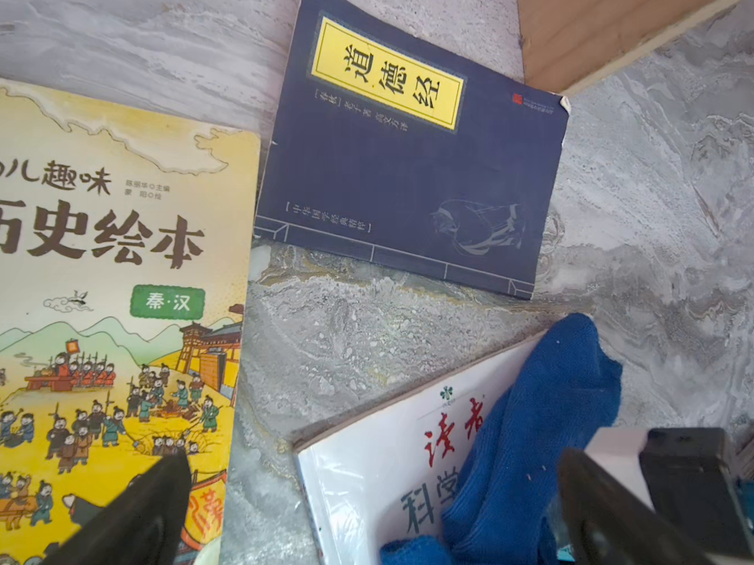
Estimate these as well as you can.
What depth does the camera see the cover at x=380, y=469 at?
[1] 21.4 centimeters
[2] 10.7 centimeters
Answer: 1
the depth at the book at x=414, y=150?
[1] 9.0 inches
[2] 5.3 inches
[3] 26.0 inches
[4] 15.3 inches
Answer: 1
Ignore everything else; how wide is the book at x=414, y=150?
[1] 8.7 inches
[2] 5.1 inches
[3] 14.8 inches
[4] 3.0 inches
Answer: 2
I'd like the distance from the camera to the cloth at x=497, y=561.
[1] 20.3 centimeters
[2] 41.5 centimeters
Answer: 1
